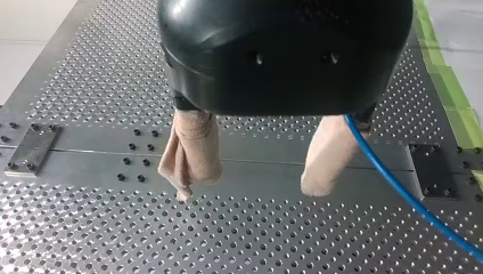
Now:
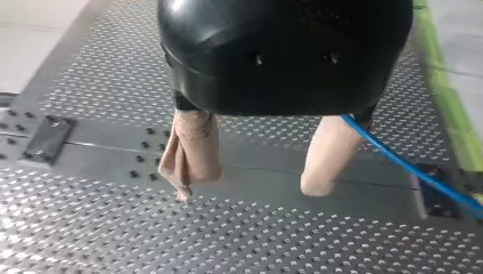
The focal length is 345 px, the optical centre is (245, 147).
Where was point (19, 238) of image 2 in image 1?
[7, 250]
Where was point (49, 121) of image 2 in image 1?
[34, 130]
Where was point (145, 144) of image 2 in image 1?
[132, 146]
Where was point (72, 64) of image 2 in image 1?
[58, 71]
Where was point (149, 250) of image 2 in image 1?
[140, 253]
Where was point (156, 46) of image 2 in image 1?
[143, 46]
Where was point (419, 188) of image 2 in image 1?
[415, 170]
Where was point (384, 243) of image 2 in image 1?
[384, 230]
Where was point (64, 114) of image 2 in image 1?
[49, 122]
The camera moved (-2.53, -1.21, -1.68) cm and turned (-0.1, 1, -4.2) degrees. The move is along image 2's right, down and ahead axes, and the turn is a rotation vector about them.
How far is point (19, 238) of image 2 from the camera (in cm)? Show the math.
Same point in image 1: (7, 250)
Lens distortion: small
With the camera's turn undone = (7, 250) rotated by (0.1, -1, 4.2) degrees = (-9, 232)
Disparity in x = -9 - 19 = -28 px
Pixels from centre = -9 - 245 = -254 px
Depth = (focal length * move right - pixels from centre * move ahead) / disparity = (345 * (-2.53) - (-254) * (-1.68)) / (-28) = (-872.85 - 426.72) / (-28) = -1299.57 / (-28) = 46.4 cm
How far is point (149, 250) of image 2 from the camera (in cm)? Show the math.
Same point in image 1: (140, 253)
Lens distortion: small
With the camera's turn undone = (140, 253) rotated by (0.1, -1, 4.2) degrees = (126, 245)
Disparity in x = 126 - 149 = -23 px
Pixels from centre = 126 - 245 = -119 px
Depth = (focal length * move right - pixels from centre * move ahead) / disparity = (345 * (-2.53) - (-119) * (-1.68)) / (-23) = (-872.85 - 199.92) / (-23) = -1072.77 / (-23) = 46.6 cm
